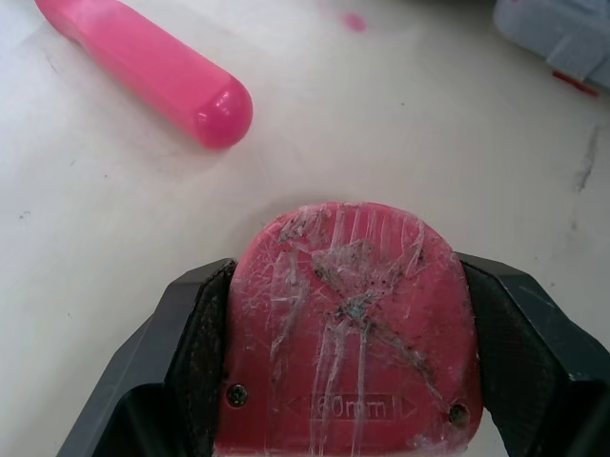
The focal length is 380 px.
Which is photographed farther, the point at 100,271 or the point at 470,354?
the point at 100,271

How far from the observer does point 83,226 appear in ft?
0.367

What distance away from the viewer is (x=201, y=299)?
7.7 centimetres

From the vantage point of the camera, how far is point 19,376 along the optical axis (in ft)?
0.306

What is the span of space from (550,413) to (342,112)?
3.88 inches

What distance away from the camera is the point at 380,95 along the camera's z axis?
0.128m

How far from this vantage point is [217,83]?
105 mm

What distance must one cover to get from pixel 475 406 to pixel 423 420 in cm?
1.2

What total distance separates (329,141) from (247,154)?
27mm

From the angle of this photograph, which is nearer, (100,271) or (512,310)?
(512,310)

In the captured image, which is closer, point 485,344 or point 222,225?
point 485,344

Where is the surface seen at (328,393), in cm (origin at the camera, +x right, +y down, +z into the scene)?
(0.4, 3.3, 7.5)

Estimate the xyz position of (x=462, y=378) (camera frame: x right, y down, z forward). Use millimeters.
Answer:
(32, 31, 78)

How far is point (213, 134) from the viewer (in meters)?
0.107

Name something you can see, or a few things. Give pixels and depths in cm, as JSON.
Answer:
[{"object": "red tape measure", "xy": [352, 333], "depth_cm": 7.9}]

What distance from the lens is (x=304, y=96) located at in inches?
5.04

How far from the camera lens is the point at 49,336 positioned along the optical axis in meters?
0.098

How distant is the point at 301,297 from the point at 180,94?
0.067 metres
